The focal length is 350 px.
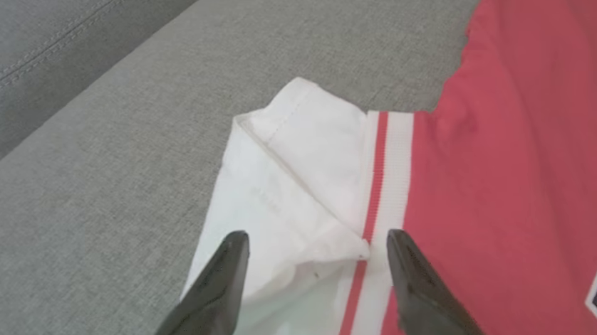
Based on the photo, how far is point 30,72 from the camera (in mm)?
291

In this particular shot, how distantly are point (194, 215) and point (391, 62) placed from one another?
12.2cm

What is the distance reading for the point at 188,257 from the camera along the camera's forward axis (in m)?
0.13

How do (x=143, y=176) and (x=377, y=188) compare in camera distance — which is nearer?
(x=377, y=188)

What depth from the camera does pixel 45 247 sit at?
146 millimetres

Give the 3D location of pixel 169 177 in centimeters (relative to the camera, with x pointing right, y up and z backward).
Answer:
(-5.7, -0.5, -15.8)

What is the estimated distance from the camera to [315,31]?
0.20 metres

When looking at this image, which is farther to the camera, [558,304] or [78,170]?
[78,170]

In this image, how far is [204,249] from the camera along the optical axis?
13.4 centimetres

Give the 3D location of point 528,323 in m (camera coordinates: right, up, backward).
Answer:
(0.075, -0.050, -0.102)

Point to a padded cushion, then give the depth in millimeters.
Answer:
(3, 30), 293 millimeters

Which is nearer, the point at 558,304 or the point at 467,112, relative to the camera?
the point at 558,304

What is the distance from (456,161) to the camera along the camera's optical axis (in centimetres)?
13.0

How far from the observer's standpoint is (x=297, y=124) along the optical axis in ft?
0.51

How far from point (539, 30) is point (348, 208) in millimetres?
139

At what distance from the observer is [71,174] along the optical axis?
0.559ft

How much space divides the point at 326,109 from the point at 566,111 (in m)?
0.11

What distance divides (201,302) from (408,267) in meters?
0.05
